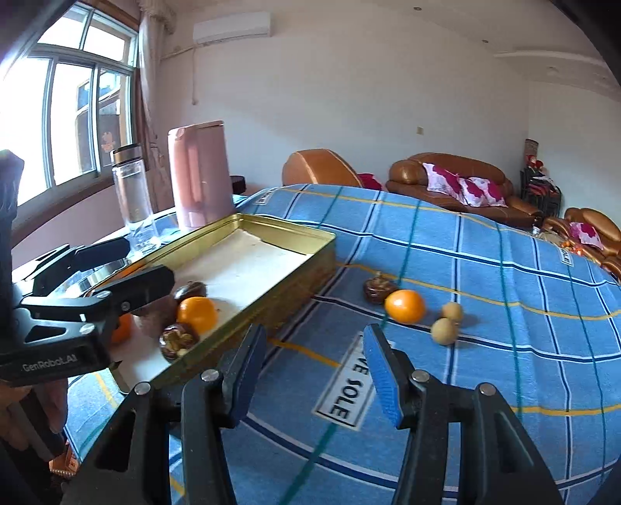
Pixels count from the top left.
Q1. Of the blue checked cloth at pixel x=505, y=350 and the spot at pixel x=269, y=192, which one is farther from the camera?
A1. The spot at pixel x=269, y=192

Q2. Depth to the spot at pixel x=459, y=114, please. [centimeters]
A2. Roughly 218.6 centimeters

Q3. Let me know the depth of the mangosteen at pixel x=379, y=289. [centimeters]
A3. Roughly 25.2 centimeters

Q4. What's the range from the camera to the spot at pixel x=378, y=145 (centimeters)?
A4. Roughly 235.7 centimeters

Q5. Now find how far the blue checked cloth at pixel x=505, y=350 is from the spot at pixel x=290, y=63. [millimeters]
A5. Roughly 2745 millimeters

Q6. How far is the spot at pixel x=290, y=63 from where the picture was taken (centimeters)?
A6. Roughly 177.3 centimeters

